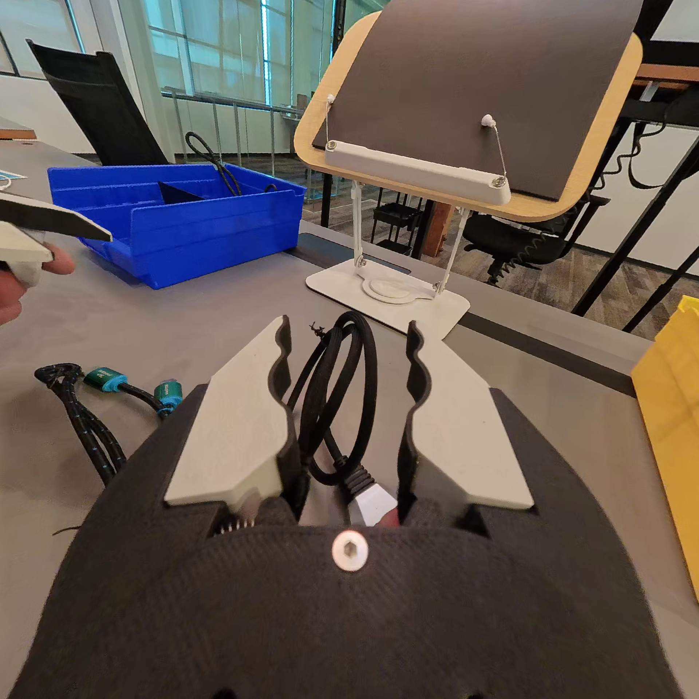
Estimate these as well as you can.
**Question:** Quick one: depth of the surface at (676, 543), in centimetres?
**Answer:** 21.2cm, roughly.

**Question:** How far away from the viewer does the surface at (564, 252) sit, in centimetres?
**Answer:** Depth: 163.3cm.

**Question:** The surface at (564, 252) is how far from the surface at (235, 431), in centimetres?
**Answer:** About 206.0cm, straight-line.

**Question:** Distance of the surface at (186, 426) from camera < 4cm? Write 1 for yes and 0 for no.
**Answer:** 0

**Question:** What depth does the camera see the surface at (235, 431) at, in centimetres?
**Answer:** Around 7.5cm.

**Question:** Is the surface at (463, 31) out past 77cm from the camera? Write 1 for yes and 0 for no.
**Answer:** 0

